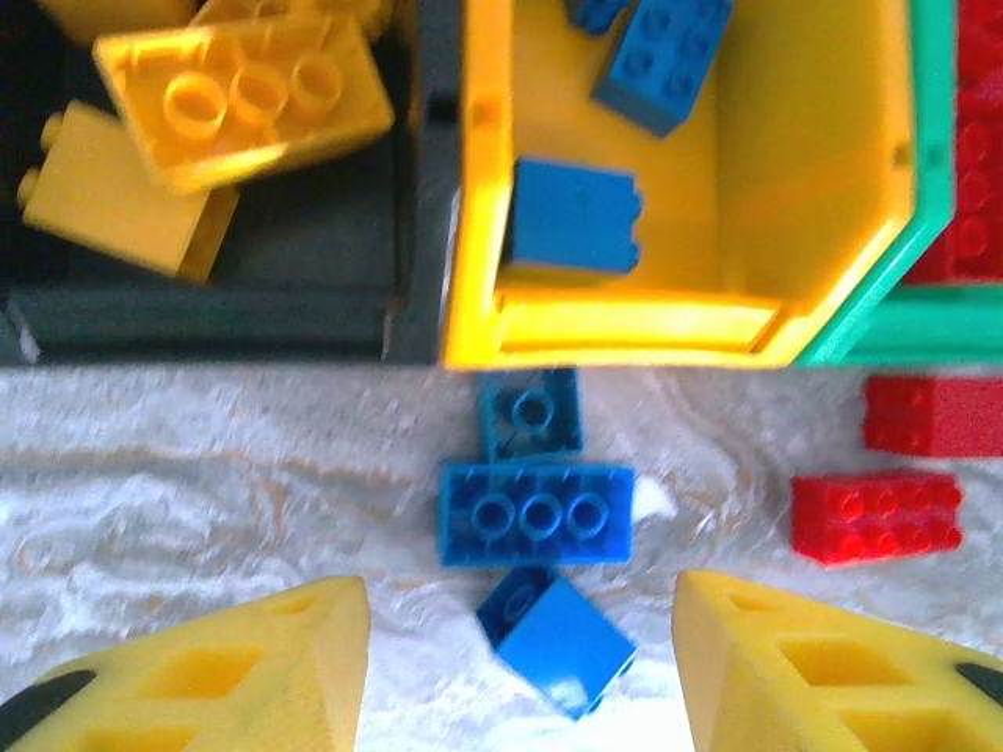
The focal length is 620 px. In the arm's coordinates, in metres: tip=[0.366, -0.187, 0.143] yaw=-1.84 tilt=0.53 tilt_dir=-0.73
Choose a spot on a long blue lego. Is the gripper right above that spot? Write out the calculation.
Long blue lego: pixel (506, 516)
Going straight down, the gripper lands at: (428, 487)
Offset right in the picture ≈ 0.023 m
Offset up in the picture ≈ -0.007 m
Picture right, in the arm's axes = (cos(yaw), sin(yaw)) = (cos(-1.84), sin(-1.84)) = (-0.266, -0.964)
Picture up, in the arm's axes = (-sin(yaw), cos(yaw)) = (0.964, -0.266)
Move = offset right × picture right + offset up × picture up = 0.023 × (-0.266, -0.964) + (-0.007) × (0.964, -0.266) = (-0.013, -0.020) m
Target = tip + move = (0.366, -0.187) + (-0.013, -0.020) = (0.353, -0.207) m
Length of the move = √((-0.013)² + (-0.020)²) = 0.024 m
Lined up (within 0.02 m)? 0.024 ≥ 0.02, so no
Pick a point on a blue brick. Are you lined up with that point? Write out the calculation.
Blue brick: pixel (655, 69)
Going straight down, the gripper lands at: (428, 487)
Offset right in the picture ≈ 0.074 m
Offset up in the picture ≈ 0.142 m
Picture right, in the arm's axes = (cos(yaw), sin(yaw)) = (cos(-1.84), sin(-1.84)) = (-0.266, -0.964)
Picture up, in the arm's axes = (-sin(yaw), cos(yaw)) = (0.964, -0.266)
Move = offset right × picture right + offset up × picture up = 0.074 × (-0.266, -0.964) + 0.142 × (0.964, -0.266) = (0.117, -0.109) m
Target = tip + move = (0.366, -0.187) + (0.117, -0.109) = (0.483, -0.296) m
Length of the move = √(0.117² + (-0.109)²) = 0.160 m
Lined up (within 0.02 m)? 0.160 ≥ 0.02, so no
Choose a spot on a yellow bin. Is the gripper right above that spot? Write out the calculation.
Yellow bin: pixel (781, 188)
Going straight down, the gripper lands at: (428, 487)
Offset right in the picture ≈ 0.111 m
Offset up in the picture ≈ 0.099 m
Picture right, in the arm's axes = (cos(yaw), sin(yaw)) = (cos(-1.84), sin(-1.84)) = (-0.266, -0.964)
Picture up, in the arm's axes = (-sin(yaw), cos(yaw)) = (0.964, -0.266)
Move = offset right × picture right + offset up × picture up = 0.111 × (-0.266, -0.964) + 0.099 × (0.964, -0.266) = (0.066, -0.133) m
Target = tip + move = (0.366, -0.187) + (0.066, -0.133) = (0.432, -0.320) m
Length of the move = √(0.066² + (-0.133)²) = 0.148 m
Lined up (within 0.02 m)? 0.148 ≥ 0.02, so no
